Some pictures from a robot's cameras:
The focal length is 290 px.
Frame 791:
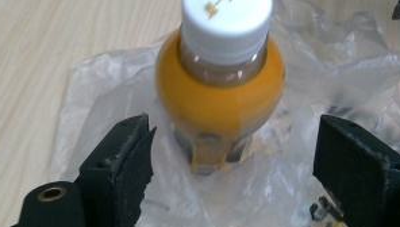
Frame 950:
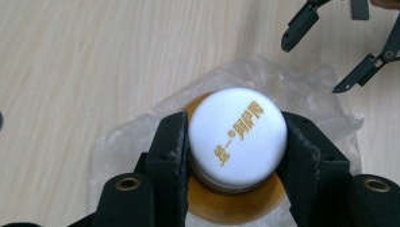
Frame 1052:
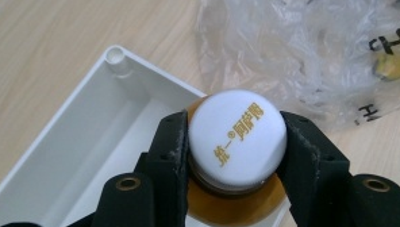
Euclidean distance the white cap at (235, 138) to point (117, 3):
0.350 metres
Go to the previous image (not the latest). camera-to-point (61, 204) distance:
0.320 metres
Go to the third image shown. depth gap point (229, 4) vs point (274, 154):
0.213 metres
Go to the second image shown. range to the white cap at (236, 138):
0.090 metres
